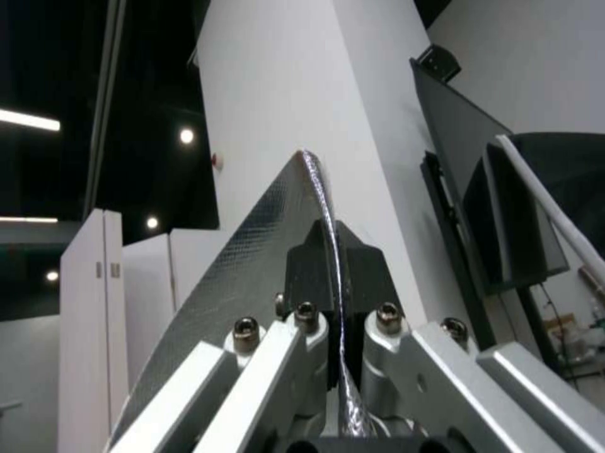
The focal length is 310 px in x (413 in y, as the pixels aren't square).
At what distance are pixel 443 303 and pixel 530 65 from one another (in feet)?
7.330

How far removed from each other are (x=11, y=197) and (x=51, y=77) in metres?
1.748

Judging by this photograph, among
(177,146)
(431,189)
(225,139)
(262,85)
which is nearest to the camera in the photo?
(431,189)

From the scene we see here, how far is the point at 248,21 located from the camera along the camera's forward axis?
1795 millimetres

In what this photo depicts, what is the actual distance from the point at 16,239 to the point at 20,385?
226.7cm

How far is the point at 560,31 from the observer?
2258 mm

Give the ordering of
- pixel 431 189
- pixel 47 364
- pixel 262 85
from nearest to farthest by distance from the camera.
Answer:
1. pixel 431 189
2. pixel 262 85
3. pixel 47 364

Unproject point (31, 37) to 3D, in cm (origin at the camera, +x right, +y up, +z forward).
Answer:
(-242.0, 127.6, 269.1)

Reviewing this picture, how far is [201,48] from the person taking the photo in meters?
2.301

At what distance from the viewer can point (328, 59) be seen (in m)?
1.283

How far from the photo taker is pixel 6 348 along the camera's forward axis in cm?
477.9

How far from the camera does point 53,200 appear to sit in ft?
13.971

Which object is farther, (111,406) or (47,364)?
(47,364)

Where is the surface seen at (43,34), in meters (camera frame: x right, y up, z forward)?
(-2.348, 1.312, 2.729)

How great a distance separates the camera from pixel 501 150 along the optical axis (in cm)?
122.6

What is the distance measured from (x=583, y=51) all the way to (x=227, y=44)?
8.158 ft

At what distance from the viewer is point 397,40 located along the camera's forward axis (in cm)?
158.5

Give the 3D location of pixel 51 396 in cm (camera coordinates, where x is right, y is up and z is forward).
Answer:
(-399.5, -199.3, 480.5)

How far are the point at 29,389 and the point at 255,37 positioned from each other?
571.1 centimetres

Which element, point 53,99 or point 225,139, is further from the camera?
point 53,99

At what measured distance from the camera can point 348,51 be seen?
121.9cm

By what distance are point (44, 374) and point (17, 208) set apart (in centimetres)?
219.0

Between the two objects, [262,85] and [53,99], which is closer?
[262,85]
